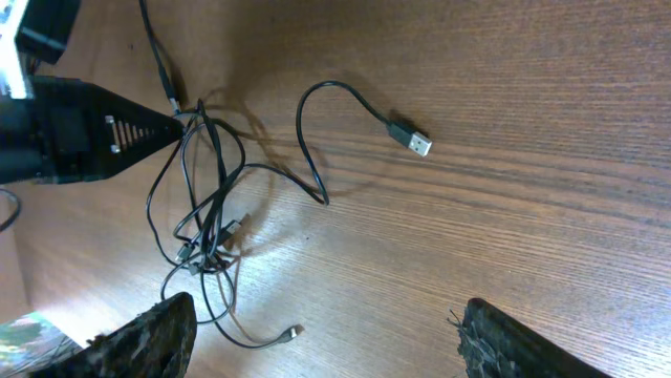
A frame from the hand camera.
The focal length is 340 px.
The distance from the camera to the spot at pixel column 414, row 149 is 229 mm.
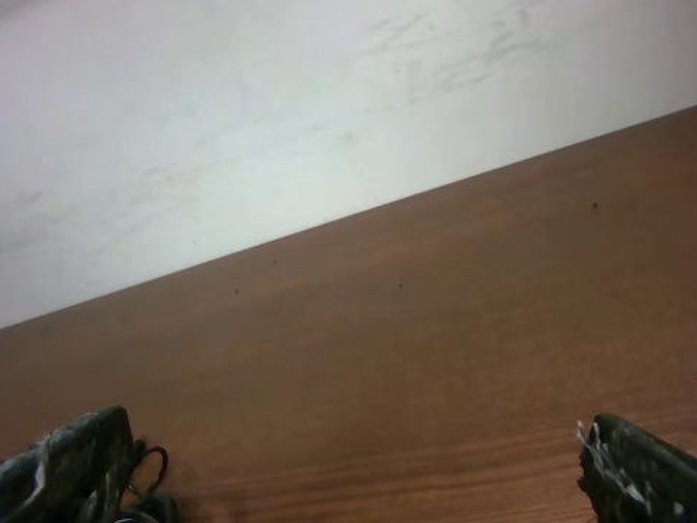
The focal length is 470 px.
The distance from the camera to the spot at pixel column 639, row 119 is 565 mm.
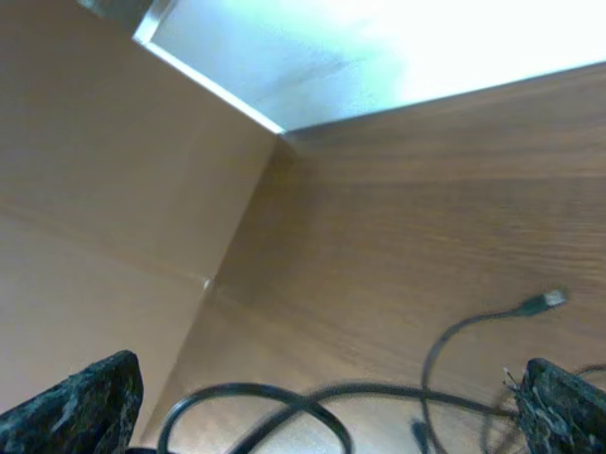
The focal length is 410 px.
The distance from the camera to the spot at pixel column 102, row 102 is 880 mm.
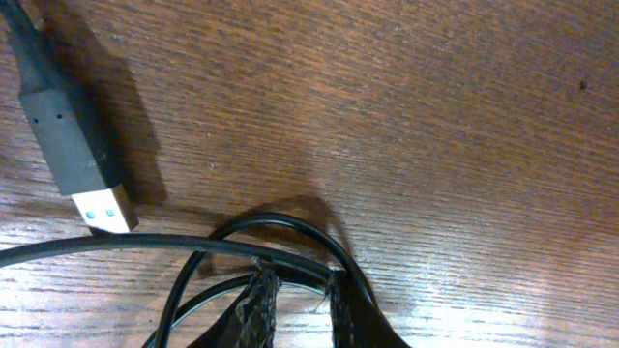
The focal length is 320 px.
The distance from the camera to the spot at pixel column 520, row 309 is 127 mm.
